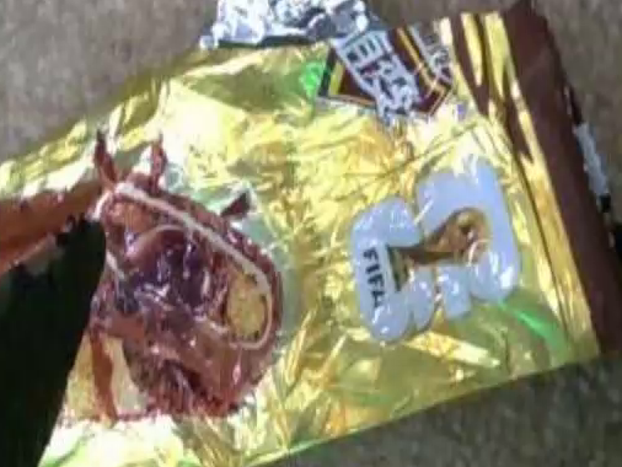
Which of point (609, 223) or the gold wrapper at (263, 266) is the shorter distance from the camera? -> Point (609, 223)
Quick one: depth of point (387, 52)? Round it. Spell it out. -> Twelve centimetres
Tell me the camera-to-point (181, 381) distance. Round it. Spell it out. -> Fourteen centimetres
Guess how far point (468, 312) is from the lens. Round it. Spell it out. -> Twelve centimetres
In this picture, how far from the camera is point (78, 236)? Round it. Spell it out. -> Twelve centimetres
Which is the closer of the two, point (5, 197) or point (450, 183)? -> Point (450, 183)
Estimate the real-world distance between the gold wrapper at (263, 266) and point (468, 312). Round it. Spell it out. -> Four centimetres
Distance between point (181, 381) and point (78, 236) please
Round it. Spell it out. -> Three centimetres
